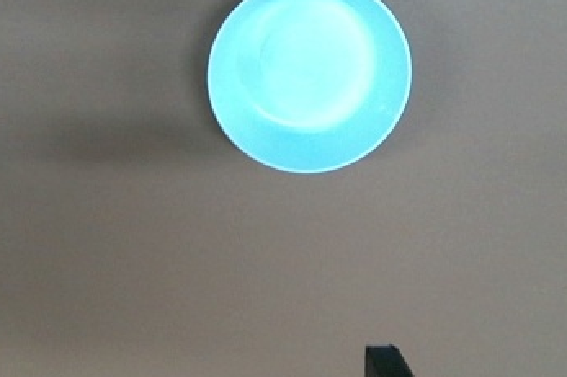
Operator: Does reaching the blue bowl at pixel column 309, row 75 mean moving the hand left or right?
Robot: For the blue bowl at pixel column 309, row 75, it's right.
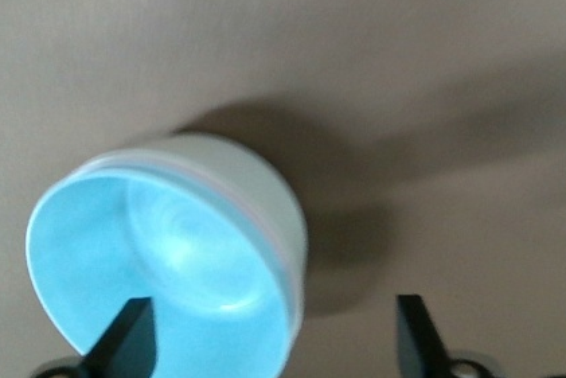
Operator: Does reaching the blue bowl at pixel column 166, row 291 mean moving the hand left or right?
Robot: For the blue bowl at pixel column 166, row 291, it's left.
